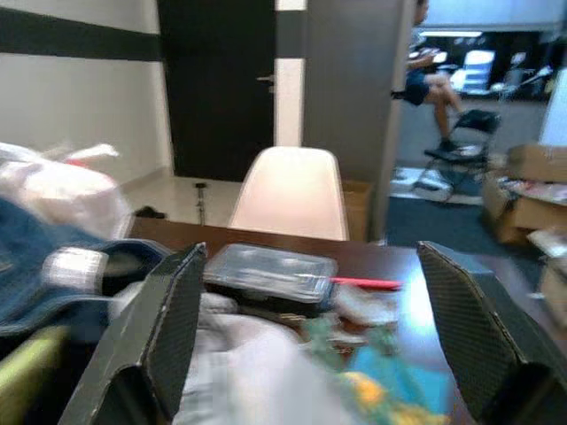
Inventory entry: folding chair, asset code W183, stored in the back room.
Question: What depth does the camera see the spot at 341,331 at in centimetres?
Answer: 40

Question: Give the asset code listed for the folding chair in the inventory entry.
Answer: W183

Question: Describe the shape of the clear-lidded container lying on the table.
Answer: It is rectangular with rounded corners.

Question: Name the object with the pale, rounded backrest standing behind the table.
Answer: It is a chair.

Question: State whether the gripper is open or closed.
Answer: It is open.

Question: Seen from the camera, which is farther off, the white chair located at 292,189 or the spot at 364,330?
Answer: white chair located at 292,189

